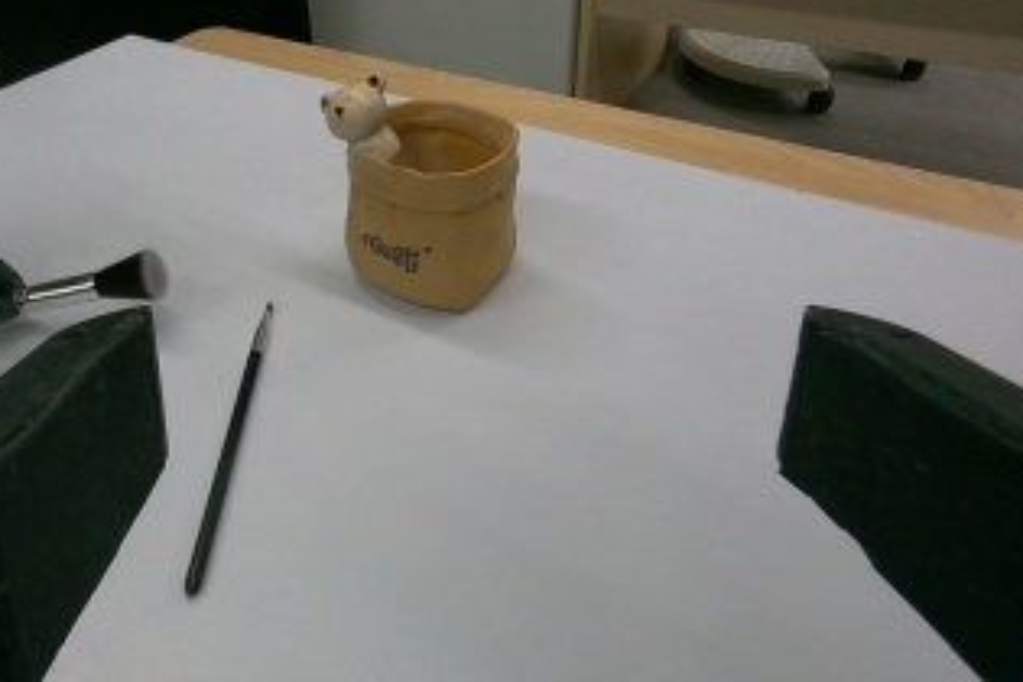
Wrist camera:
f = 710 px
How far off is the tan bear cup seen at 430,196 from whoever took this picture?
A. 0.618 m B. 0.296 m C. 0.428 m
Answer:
B
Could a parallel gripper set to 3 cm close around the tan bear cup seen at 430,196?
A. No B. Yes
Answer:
A
